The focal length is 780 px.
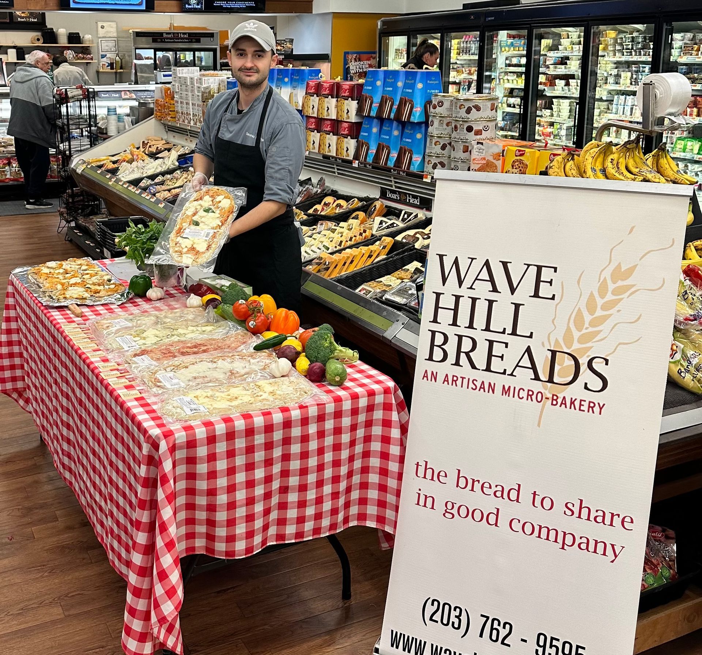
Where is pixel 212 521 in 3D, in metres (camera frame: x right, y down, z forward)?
(-0.41, 0.58, 2.30)

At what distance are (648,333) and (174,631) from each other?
5.00 ft

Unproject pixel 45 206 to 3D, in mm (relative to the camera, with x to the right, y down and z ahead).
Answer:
(-3996, -1579, 10133)

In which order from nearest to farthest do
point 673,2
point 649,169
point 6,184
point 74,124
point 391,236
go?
point 649,169
point 391,236
point 673,2
point 74,124
point 6,184

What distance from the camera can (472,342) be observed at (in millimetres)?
1960

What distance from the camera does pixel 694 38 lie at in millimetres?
6309

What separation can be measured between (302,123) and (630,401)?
2220mm

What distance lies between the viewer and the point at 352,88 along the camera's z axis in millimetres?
4527

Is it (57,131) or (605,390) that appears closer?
(605,390)

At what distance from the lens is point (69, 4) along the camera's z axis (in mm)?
8938

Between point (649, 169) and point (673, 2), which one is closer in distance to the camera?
point (649, 169)

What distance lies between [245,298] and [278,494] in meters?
0.96

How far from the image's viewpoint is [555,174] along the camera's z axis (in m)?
3.02

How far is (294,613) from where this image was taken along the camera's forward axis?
286 centimetres

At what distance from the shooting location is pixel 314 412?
236 centimetres

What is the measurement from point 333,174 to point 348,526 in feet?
9.71

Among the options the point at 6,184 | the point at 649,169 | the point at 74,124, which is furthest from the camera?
the point at 6,184

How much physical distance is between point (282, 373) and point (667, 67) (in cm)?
543

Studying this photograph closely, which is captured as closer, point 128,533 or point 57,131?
point 128,533

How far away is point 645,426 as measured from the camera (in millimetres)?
1765

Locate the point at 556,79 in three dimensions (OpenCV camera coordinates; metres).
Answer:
(2.05, -2.48, 7.74)

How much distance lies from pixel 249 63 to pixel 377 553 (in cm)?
216

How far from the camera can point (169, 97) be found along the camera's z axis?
24.1ft
